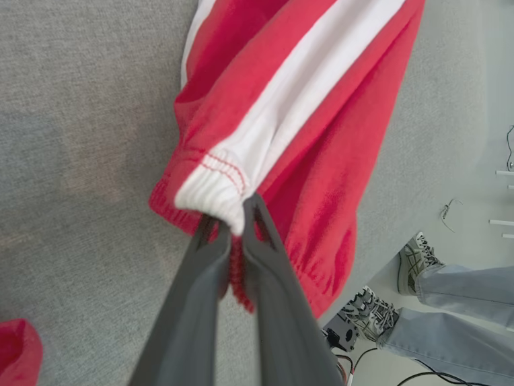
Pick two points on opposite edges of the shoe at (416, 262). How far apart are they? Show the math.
Real size ≈ 13.8 cm
Opposite edges: (397, 283), (431, 247)
Size in the image = √((431 - 397)² + (283 - 247)²) = 50 px
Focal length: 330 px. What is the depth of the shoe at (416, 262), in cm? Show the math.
Depth = focal length · real size / size in the image = 330 · 13.8 / 50 = 91.1 cm
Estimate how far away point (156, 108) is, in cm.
17.9
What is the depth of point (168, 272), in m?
0.192
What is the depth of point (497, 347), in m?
0.612
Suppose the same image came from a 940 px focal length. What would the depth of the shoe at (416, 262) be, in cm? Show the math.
Depth = focal length · real size / size in the image = 940 · 13.8 / 50 = 259.4 cm
